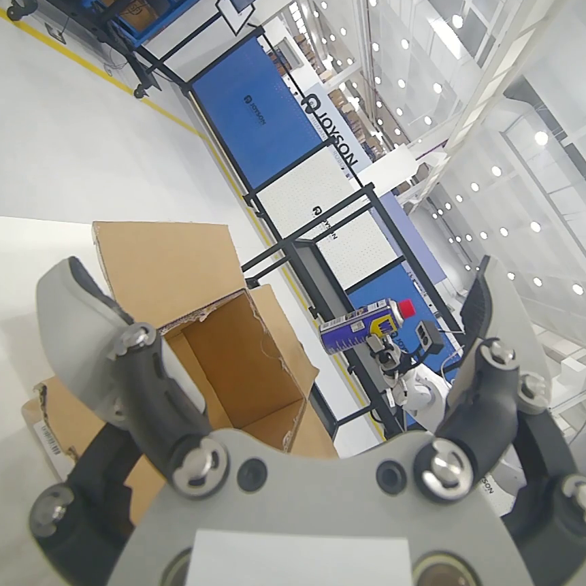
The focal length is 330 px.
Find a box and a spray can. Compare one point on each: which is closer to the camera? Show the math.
Box: pixel (177, 276), depth: about 39.6 cm
Spray can: pixel (380, 318), depth: about 62.0 cm
Compare the depths: 39.6 < 62.0
Closer to the camera: box
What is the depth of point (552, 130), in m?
4.769
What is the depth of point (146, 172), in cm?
200.9
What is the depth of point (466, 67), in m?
4.700
